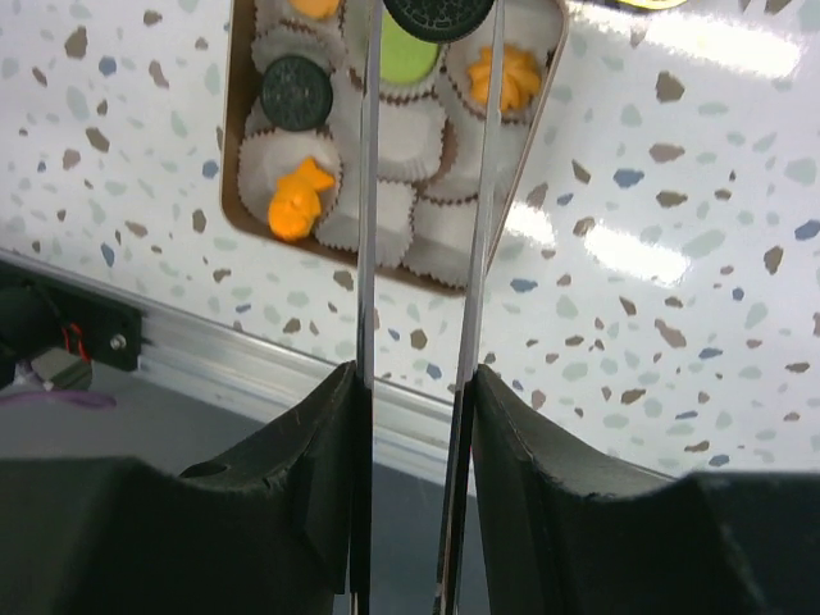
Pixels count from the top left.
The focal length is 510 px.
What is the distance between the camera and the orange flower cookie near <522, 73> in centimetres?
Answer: 29.6
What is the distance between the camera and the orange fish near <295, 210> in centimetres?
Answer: 34.3
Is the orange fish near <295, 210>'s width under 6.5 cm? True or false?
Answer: true
